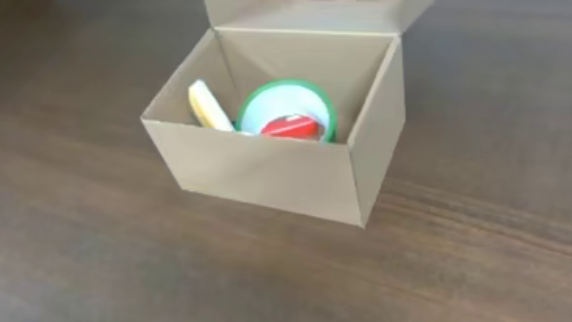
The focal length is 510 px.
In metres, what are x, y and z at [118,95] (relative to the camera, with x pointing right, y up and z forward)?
(-0.216, 0.084, 0.651)

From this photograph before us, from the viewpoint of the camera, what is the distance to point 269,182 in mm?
434

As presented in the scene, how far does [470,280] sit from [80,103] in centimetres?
52.4

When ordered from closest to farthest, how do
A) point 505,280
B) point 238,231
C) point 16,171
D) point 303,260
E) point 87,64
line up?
point 505,280 → point 303,260 → point 238,231 → point 16,171 → point 87,64

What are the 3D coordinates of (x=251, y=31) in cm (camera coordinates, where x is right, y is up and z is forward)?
(-3.4, 12.5, 49.6)

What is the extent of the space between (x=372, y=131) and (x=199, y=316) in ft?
0.669

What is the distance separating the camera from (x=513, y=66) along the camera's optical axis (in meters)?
0.525

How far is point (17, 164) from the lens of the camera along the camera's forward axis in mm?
599

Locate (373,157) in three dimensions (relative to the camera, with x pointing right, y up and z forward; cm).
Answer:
(7.2, 0.2, 41.8)

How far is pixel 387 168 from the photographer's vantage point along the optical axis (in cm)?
46.8

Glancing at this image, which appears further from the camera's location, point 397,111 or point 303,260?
point 397,111

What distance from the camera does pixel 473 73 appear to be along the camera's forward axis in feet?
1.737

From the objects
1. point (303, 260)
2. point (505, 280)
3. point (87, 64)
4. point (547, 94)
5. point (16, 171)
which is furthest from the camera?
point (87, 64)

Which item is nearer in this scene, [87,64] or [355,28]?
[355,28]

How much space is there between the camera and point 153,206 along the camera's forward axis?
501mm

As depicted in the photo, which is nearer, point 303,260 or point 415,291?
point 415,291

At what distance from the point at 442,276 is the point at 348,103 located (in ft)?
0.663

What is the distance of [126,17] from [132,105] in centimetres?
23.4

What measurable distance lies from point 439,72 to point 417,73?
0.022m

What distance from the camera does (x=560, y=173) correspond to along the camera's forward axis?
1.386 feet

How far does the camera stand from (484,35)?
22.44 inches

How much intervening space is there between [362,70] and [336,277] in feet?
0.639

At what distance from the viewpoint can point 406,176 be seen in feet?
1.496
